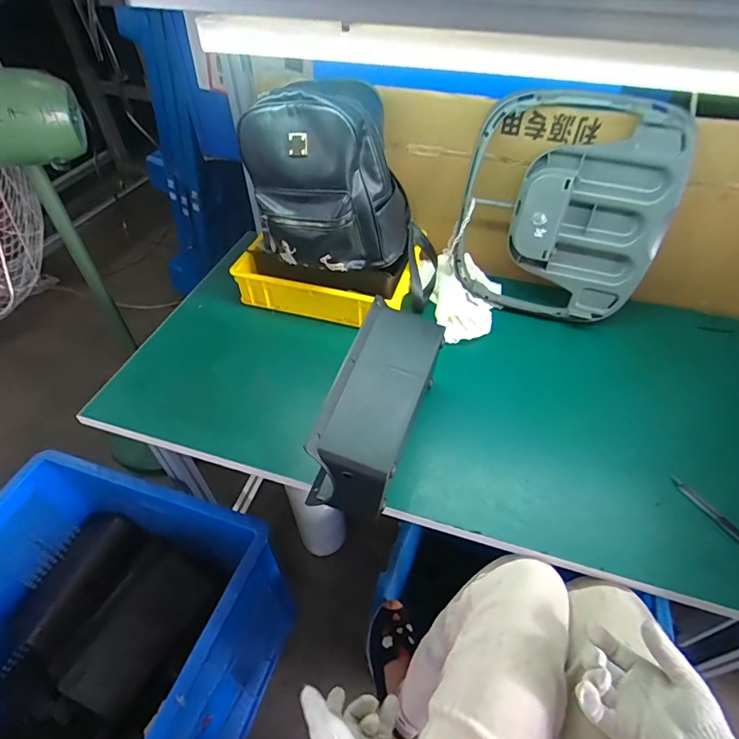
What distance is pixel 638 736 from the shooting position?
1.509 feet

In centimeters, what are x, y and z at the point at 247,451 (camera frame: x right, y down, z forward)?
(-19.1, 12.8, 71.7)

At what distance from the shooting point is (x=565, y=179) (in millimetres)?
769

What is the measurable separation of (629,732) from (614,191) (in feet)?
2.475

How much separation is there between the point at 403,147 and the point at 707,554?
0.827 meters

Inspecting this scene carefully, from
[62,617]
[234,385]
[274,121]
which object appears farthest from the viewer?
[62,617]

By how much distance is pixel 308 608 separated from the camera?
1.218 metres

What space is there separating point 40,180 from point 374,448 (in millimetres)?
965

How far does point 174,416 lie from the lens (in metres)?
0.776

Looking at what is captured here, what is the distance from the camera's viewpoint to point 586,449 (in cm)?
105.6

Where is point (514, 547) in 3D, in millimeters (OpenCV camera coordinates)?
(193, 236, 610)

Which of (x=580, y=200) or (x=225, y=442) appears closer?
(x=225, y=442)

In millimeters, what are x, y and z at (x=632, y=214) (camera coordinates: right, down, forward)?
(448, -265, 785)

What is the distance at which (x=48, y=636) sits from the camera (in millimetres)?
951

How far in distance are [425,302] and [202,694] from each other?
0.834 m

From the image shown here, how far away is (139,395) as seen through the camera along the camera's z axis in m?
0.817

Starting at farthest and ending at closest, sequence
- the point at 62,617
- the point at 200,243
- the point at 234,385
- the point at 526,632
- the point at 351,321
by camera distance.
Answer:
the point at 200,243, the point at 62,617, the point at 351,321, the point at 234,385, the point at 526,632

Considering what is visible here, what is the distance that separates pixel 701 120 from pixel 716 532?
60.0cm

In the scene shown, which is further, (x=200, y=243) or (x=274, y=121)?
(x=200, y=243)

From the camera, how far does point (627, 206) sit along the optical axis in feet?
2.574

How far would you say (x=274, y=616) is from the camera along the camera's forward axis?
3.593 ft

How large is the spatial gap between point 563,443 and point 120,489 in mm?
1015
